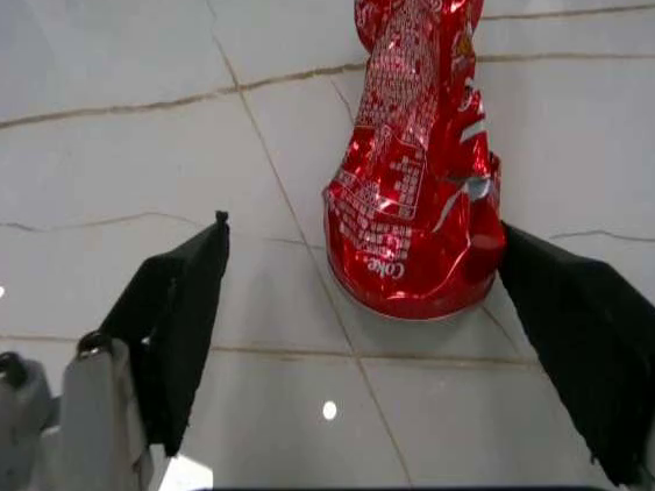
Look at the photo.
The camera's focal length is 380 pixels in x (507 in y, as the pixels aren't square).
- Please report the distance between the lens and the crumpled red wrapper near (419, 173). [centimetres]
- 11.2 centimetres
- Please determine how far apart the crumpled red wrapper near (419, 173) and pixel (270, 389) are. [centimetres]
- 6.5 centimetres
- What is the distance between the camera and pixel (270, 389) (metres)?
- 0.110 metres
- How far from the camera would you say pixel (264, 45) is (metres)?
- 0.201 metres
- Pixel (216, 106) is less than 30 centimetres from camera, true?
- yes
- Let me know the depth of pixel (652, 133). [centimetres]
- 14.0 centimetres
